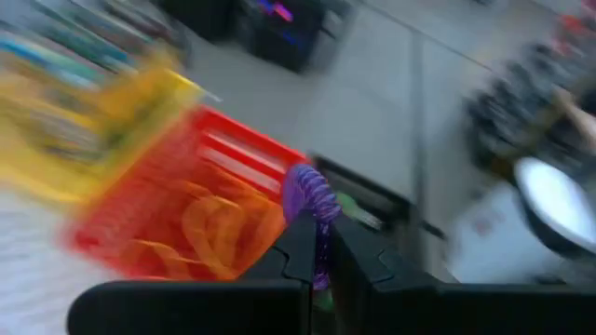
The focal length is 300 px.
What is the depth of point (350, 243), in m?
0.08
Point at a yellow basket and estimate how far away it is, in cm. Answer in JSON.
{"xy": [65, 181], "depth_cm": 23.7}
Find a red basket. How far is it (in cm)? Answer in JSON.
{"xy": [209, 153], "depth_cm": 29.0}
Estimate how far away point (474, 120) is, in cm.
267.8
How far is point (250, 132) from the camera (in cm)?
27.2
